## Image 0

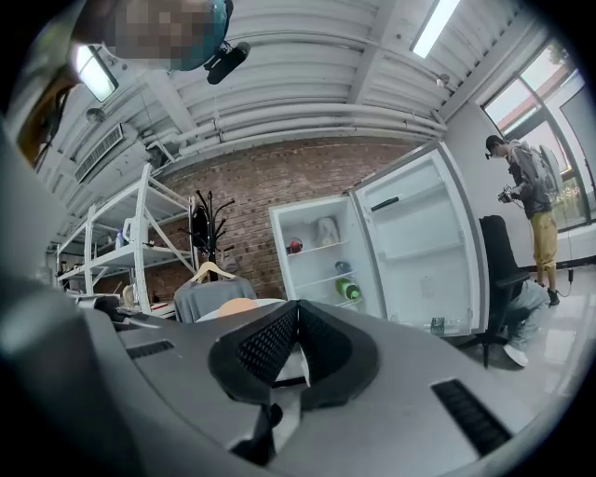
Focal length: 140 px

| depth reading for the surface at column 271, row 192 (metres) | 1.35 |
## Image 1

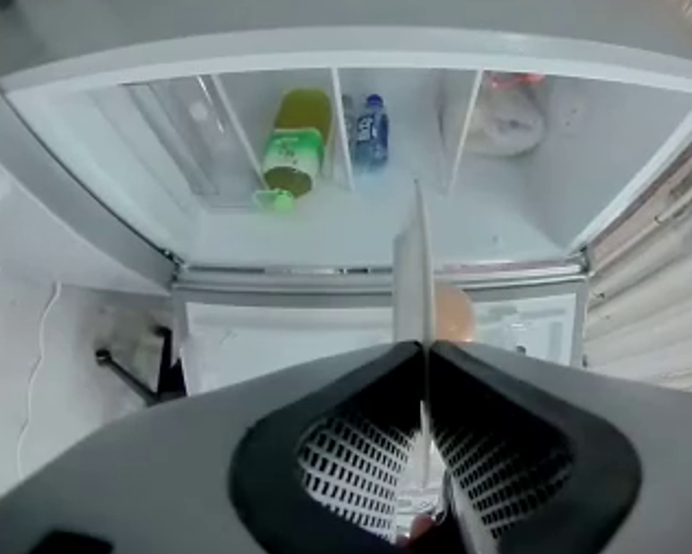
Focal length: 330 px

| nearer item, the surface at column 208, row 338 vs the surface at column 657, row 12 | surface at column 657, row 12 |
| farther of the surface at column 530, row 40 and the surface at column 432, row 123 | surface at column 432, row 123 |
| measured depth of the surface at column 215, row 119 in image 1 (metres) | 0.66 |
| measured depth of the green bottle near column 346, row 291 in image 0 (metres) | 0.81 |
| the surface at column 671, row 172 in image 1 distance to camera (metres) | 1.05 |
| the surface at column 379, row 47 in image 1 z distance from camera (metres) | 0.20 |
